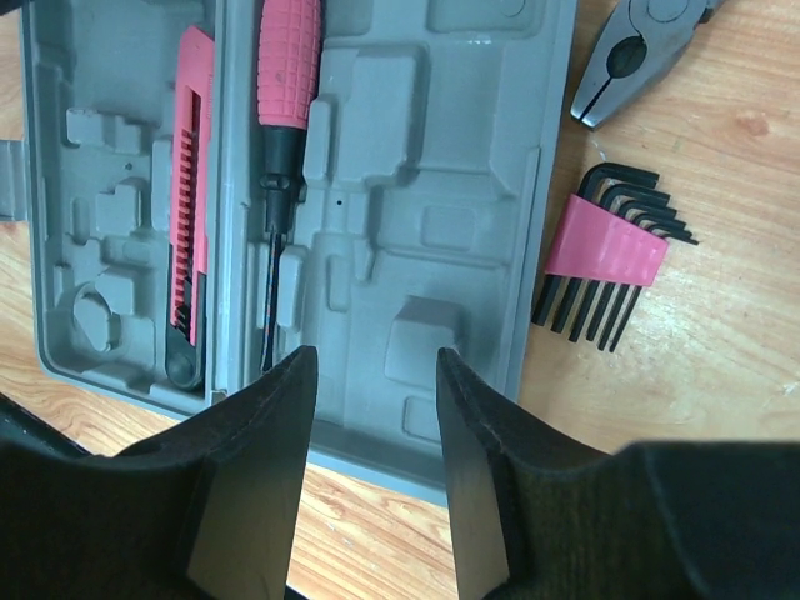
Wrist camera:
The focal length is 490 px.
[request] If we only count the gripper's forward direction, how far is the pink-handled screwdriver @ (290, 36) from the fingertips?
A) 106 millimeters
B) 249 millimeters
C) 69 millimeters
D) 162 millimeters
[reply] A)
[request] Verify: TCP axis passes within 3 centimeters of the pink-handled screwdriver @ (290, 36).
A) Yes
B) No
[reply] B)
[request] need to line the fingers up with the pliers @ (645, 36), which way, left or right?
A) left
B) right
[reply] B)
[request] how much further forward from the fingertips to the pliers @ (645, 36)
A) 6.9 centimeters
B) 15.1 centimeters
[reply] A)
